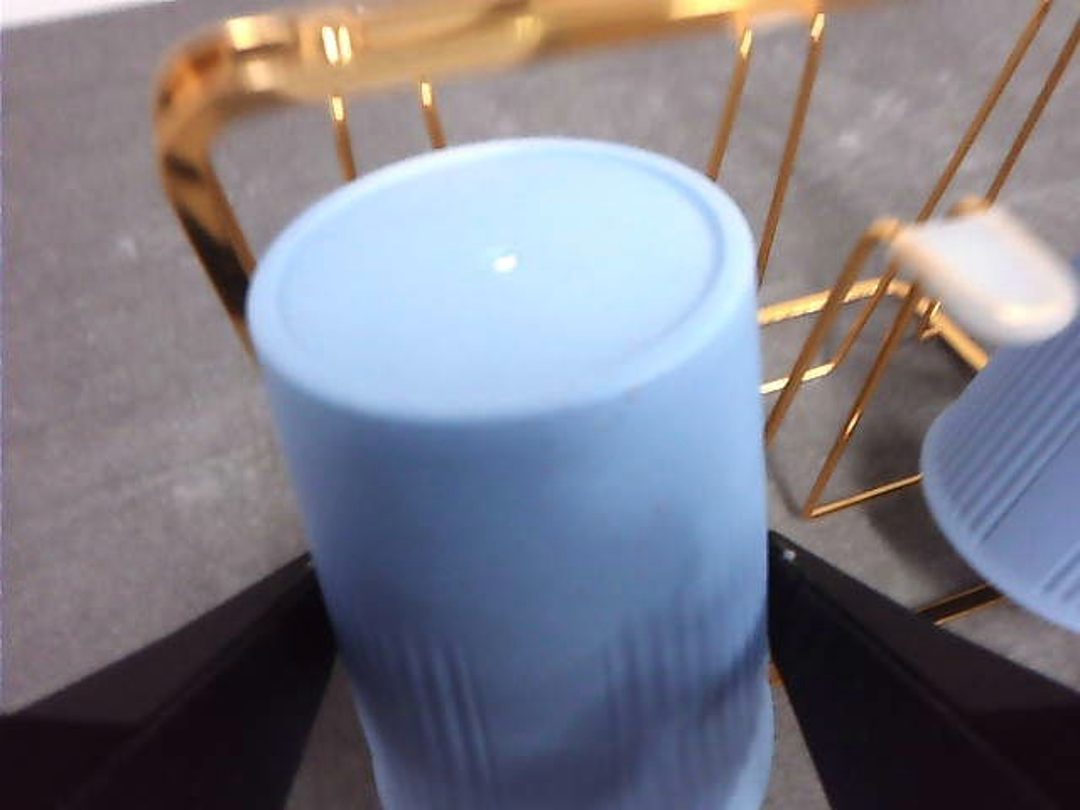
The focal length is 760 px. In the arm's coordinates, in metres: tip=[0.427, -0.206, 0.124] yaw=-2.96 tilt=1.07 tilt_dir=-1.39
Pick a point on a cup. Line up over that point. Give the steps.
Cup: pixel (515, 456)
Spot straight below the gripper: (552, 560)
Error right in the picture: about -0.003 m
Error up in the picture: about -0.024 m (measured parallel to the ground, though from here the point appears above the landing spot)
Picture right, in the arm's axes = (cos(yaw), sin(yaw)) = (cos(-2.96), sin(-2.96)) = (-0.984, -0.181)
Picture up, in the arm's axes = (-sin(yaw), cos(yaw)) = (0.181, -0.984)
Move = error right * picture right + error up * picture up = -0.003 * (-0.984, -0.181) + (-0.024) * (0.181, -0.984) = (-0.001, 0.024) m
Goal = tip + move = (0.427, -0.206) + (-0.001, 0.024) = (0.426, -0.182) m
Distance to move = sqrt((-0.001)^2 + 0.024^2) = 0.024 m
Lined up before moving (within 0.02 m)? 0.024 >= 0.02, so no
